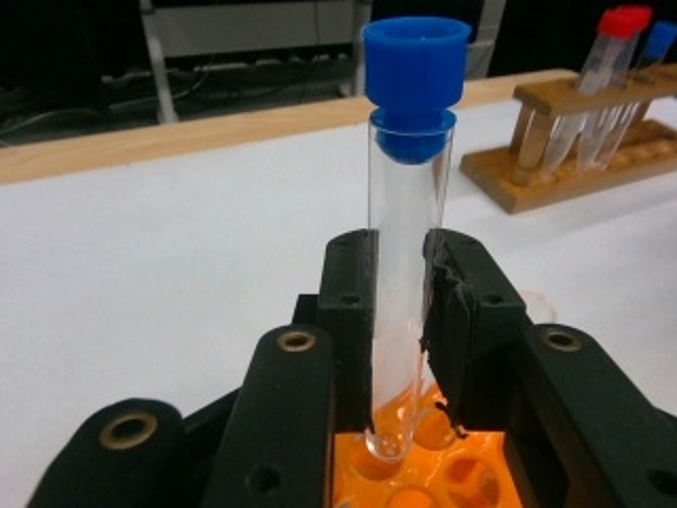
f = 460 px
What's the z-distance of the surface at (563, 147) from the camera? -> Depth: 33.1 centimetres.
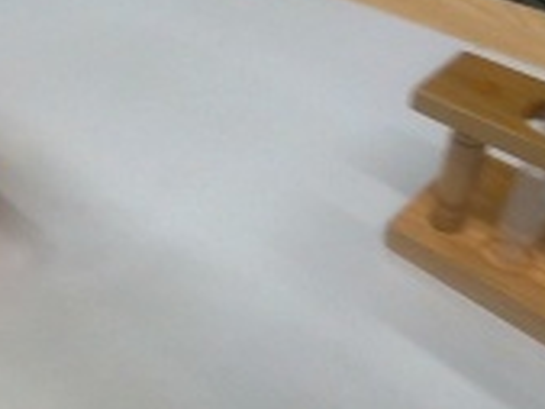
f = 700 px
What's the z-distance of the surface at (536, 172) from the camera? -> Depth: 25.5 centimetres.
